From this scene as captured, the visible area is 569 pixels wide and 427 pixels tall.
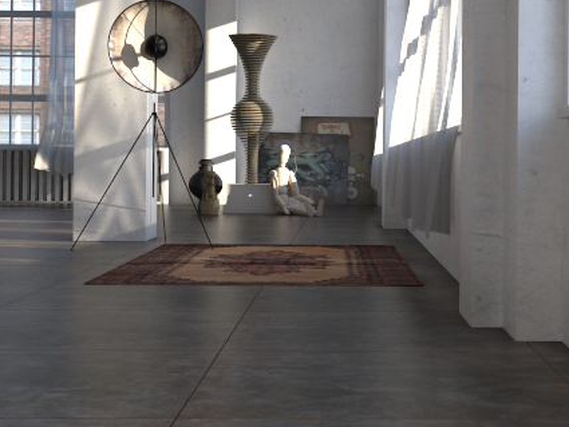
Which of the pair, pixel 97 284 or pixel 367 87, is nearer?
pixel 97 284

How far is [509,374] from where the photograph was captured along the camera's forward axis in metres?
3.69

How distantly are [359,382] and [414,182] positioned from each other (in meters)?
3.24

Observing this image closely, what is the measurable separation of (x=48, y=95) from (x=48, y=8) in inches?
55.0

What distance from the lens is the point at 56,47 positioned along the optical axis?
18.6 metres

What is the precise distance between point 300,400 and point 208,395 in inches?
10.7

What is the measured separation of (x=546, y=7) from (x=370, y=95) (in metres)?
14.3

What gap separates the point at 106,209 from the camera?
986 cm

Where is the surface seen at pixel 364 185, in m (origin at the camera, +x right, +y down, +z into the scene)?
(1.26, -0.44, 18.45)

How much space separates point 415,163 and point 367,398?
3.48 meters

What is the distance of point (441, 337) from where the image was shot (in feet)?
14.6

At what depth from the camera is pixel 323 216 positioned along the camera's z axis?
14570 mm

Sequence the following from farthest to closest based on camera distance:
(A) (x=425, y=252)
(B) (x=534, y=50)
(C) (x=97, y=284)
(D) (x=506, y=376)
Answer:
(A) (x=425, y=252), (C) (x=97, y=284), (B) (x=534, y=50), (D) (x=506, y=376)

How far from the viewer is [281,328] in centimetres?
472

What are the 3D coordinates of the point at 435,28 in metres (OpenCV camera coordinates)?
(0.85, -1.04, 6.58)

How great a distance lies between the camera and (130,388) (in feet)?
11.5

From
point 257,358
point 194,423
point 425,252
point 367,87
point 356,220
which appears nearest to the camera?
point 194,423

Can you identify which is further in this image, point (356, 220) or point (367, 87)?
point (367, 87)

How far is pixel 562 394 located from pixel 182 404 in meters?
1.07

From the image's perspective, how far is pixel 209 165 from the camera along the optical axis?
1562cm

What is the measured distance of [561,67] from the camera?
4.32 metres

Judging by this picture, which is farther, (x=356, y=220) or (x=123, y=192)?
(x=356, y=220)

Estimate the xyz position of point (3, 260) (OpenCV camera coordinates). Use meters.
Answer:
(-1.82, 0.30, 7.94)
